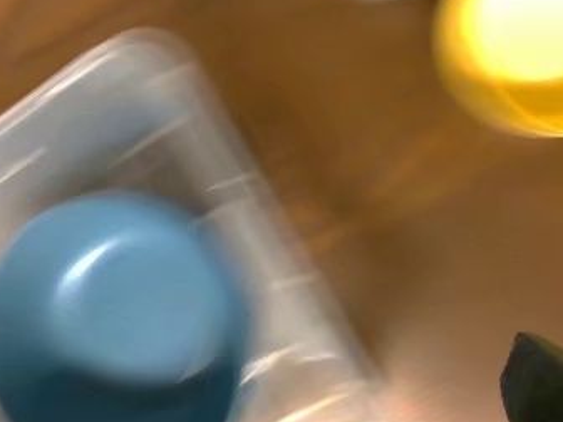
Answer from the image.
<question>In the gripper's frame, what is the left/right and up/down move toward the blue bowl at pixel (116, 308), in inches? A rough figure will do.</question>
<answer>3 inches to the left and 7 inches down</answer>
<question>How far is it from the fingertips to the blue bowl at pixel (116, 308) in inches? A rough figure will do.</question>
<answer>around 11 inches</answer>
